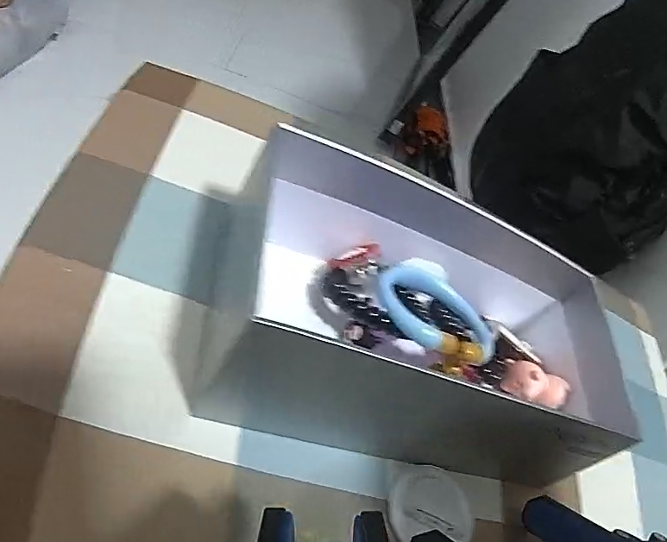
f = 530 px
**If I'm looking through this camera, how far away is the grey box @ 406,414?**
17 cm

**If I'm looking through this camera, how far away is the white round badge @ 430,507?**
20 cm

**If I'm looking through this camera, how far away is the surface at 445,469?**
21 cm

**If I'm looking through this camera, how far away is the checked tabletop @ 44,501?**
13 cm

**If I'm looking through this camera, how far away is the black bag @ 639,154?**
47 cm

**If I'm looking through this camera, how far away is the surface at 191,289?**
21 cm

